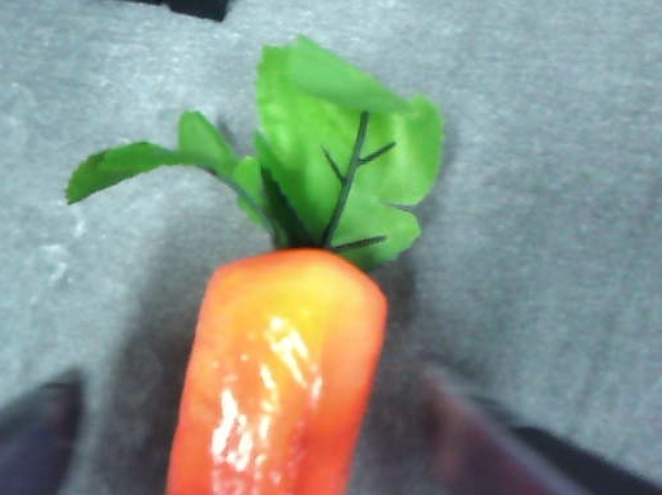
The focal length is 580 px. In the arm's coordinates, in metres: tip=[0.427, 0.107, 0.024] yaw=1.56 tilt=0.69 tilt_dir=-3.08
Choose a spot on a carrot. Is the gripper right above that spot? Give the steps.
Carrot: pixel (272, 387)
Going straight down, the gripper lands at: (255, 380)
Offset right in the image ≈ 0.004 m
Offset up in the image ≈ -0.005 m
Image right, in the arm's axes = (cos(yaw), sin(yaw)) = (cos(1.56), sin(1.56)) = (0.011, 1.000)
Image up, in the arm's axes = (-sin(yaw), cos(yaw)) = (-1.000, 0.011)
Move = offset right * image right + offset up * image up = 0.004 * (0.011, 1.000) + (-0.005) * (-1.000, 0.011) = (0.005, 0.004) m
New position = tip + move = (0.427, 0.107) + (0.005, 0.004) = (0.432, 0.111) m
Distance to move = sqrt(0.005^2 + 0.004^2) = 0.006 m
Lined up (within 0.02 m)? 0.006 < 0.02, so yes
